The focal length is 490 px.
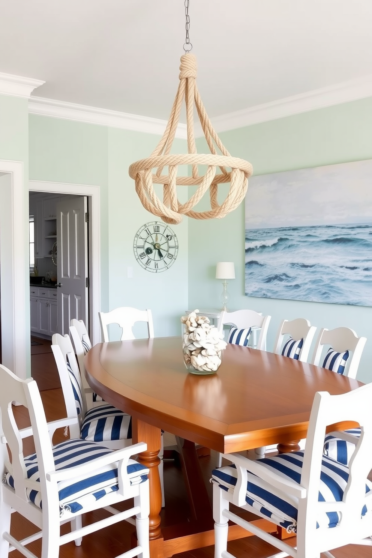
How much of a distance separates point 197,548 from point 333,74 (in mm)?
3742

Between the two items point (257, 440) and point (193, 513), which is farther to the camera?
point (193, 513)

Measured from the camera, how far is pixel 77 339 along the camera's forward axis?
3.01 metres

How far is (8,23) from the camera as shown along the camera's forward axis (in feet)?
10.9

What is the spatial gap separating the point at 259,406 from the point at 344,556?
0.98 metres

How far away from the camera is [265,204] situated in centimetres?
513

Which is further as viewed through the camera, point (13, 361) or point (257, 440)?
point (13, 361)

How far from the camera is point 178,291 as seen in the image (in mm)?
6109

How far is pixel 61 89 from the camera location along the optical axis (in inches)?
181

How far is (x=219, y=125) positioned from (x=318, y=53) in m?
1.92

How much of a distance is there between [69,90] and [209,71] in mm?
1385

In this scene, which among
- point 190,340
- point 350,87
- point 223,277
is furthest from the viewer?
point 223,277

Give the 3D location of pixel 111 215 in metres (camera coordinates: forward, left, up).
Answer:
(5.52, 0.83, 0.71)

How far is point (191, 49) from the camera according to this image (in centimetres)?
351

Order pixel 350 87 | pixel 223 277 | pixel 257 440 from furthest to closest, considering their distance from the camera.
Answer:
pixel 223 277, pixel 350 87, pixel 257 440

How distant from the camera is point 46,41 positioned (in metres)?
3.58

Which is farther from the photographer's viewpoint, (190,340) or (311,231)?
(311,231)

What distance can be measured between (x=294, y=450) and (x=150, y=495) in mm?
747

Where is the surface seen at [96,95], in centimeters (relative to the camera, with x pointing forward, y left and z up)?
(478, 86, 177)

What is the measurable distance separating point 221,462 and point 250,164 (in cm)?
192

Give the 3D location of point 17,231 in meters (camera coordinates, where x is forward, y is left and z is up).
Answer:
(4.48, 1.52, 0.43)

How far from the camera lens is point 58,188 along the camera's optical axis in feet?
16.8

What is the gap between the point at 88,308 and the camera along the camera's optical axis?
18.5 feet
